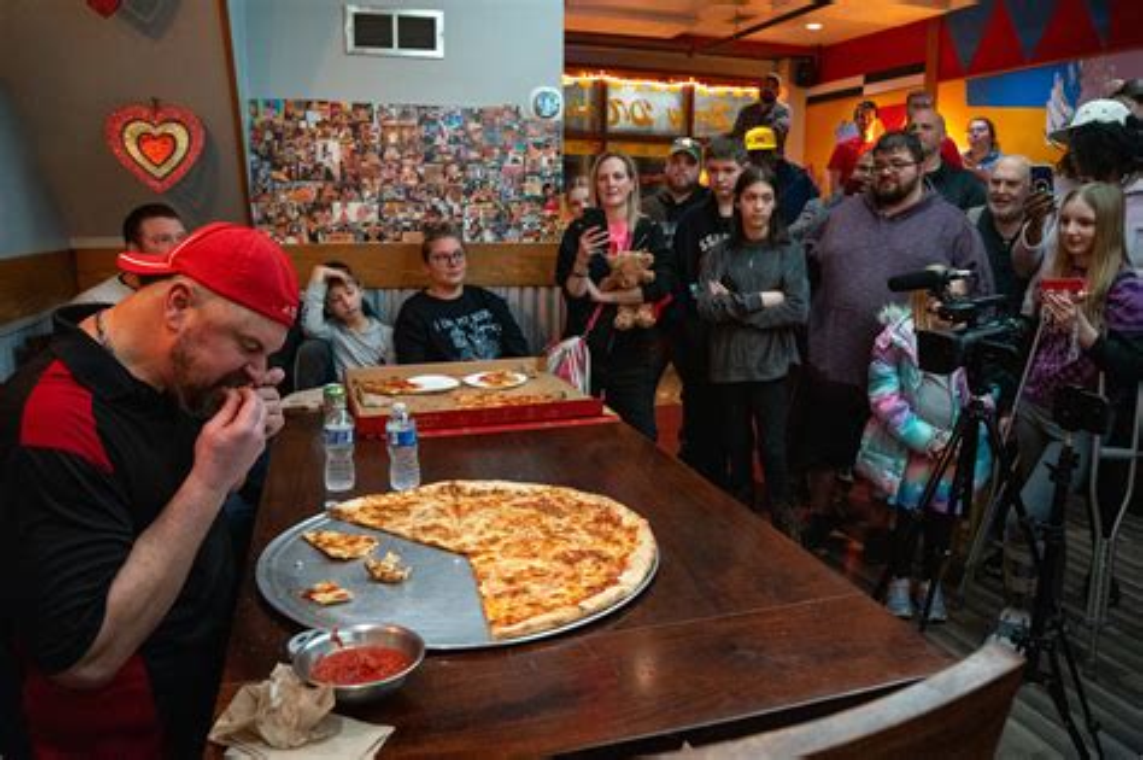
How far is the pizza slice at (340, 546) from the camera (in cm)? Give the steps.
Endpoints: (303, 538), (376, 547)
True span: about 13.8 cm
Apparent span = sqrt((376 - 303)^2 + (547 - 538)^2) = 74 px
Focal length: about 830 px
Depth = focal length * true span / apparent span = 830 * 13.8 / 74 = 154.8 cm
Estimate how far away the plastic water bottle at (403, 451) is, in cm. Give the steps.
Endpoints: (399, 402), (406, 490)
True span: about 20.7 cm
Apparent span = sqrt((406 - 399)^2 + (490 - 402)^2) = 88 px
Depth = focal length * true span / apparent span = 830 * 20.7 / 88 = 195.2 cm
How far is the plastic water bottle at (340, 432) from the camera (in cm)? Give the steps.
Endpoints: (337, 383), (339, 494)
True span: about 26.6 cm
Apparent span = sqrt((339 - 337)^2 + (494 - 383)^2) = 111 px
Depth = focal length * true span / apparent span = 830 * 26.6 / 111 = 198.9 cm
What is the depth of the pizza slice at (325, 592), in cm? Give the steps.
Endpoints: (303, 594), (352, 594)
True span: about 8.0 cm
Apparent span = 352 - 303 = 49 px
Depth = focal length * true span / apparent span = 830 * 8.0 / 49 = 135.5 cm
